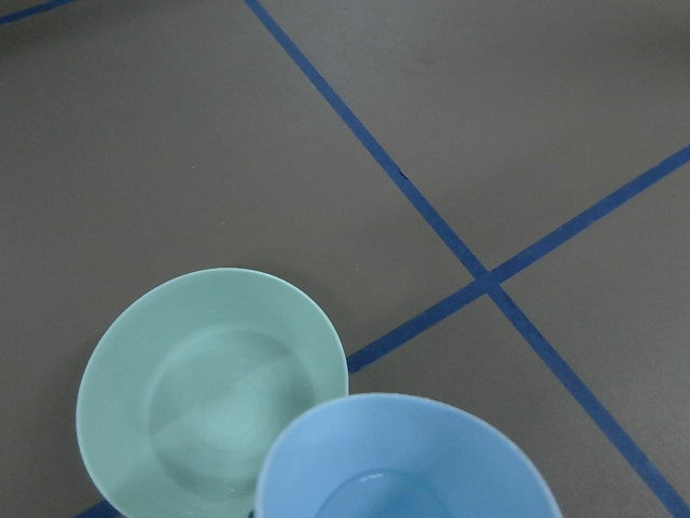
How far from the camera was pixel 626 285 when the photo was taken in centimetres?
30.2

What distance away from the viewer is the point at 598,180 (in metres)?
0.340

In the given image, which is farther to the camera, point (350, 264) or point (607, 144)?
point (607, 144)

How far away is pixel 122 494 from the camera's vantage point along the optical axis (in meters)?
0.211

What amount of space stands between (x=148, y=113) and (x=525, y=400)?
316 mm

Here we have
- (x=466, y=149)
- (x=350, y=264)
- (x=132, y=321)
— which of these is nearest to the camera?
(x=132, y=321)

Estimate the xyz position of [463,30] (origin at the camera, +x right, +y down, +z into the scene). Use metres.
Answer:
(0.099, -0.189, 0.416)

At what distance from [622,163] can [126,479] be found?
35.9 cm

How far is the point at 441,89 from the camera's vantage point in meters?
0.381

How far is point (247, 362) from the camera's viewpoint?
271 millimetres

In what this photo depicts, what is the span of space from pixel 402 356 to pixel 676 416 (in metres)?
0.148

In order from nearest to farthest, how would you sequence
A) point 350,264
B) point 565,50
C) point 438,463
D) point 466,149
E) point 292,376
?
point 438,463
point 292,376
point 350,264
point 466,149
point 565,50

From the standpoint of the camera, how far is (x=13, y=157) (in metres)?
0.341

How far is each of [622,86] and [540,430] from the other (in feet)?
0.923

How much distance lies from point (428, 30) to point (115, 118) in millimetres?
258

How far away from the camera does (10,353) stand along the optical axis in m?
0.274

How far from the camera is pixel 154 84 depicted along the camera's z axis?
14.85 inches

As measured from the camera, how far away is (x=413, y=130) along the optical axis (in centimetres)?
36.0

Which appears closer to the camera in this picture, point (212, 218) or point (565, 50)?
point (212, 218)

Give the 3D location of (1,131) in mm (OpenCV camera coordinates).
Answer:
(-244, -90, 352)

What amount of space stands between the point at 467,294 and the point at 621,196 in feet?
0.440

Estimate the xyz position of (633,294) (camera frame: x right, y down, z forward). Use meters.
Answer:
(0.174, 0.022, 0.299)

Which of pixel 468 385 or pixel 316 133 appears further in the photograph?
pixel 316 133
